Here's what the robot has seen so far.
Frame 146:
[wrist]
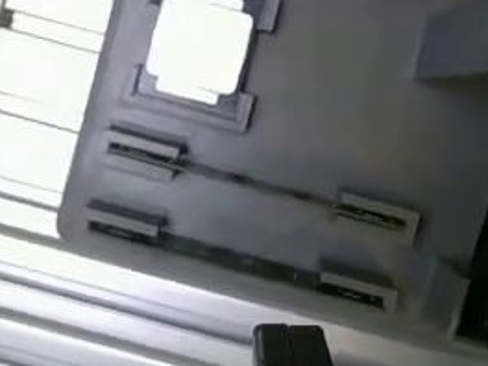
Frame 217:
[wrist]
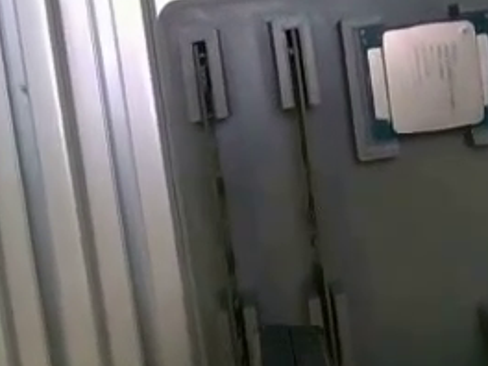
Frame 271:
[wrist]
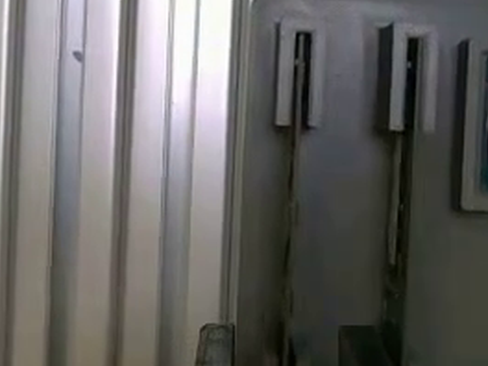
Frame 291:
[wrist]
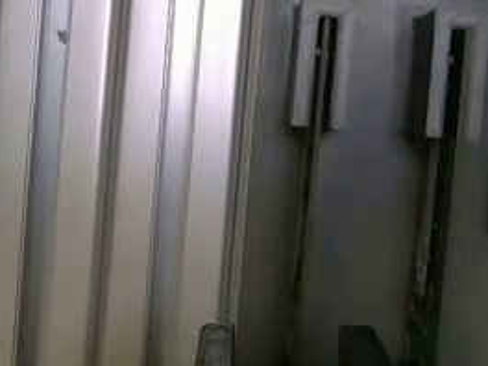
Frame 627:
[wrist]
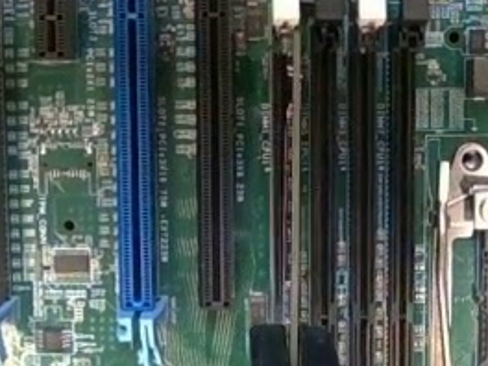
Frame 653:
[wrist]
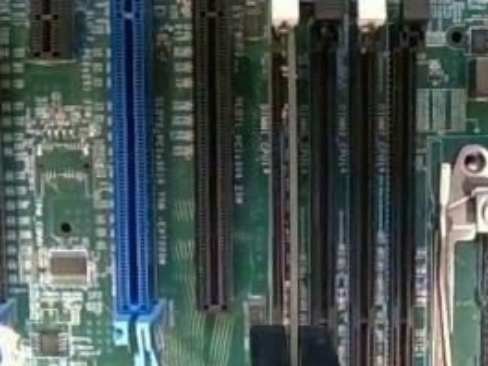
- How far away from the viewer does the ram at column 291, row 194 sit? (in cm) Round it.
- 18cm
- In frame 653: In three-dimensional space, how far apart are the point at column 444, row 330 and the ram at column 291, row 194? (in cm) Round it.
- 5cm
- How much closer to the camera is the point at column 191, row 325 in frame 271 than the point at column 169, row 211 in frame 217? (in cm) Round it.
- 5cm
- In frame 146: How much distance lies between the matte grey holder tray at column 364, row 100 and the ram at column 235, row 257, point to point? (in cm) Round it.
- 10cm
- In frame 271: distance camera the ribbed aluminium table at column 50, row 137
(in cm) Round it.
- 26cm
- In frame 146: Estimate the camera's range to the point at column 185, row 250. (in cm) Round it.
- 34cm
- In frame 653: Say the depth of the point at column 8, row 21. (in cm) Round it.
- 19cm
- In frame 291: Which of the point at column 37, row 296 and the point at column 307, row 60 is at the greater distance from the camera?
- the point at column 37, row 296
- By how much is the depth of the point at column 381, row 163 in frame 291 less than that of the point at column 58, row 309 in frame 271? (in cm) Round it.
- 5cm
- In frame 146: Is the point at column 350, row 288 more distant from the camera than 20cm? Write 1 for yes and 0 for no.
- 1
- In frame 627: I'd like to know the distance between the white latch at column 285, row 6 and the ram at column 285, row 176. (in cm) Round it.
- 5cm
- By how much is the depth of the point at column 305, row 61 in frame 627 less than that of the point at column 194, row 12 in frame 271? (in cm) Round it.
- 7cm
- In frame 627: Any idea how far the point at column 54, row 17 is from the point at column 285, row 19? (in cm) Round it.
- 6cm
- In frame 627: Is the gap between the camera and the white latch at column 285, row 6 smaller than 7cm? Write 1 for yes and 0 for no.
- 0
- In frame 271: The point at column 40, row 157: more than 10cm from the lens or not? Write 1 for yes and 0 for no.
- 1
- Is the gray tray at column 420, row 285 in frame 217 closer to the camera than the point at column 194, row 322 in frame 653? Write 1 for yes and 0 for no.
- 0
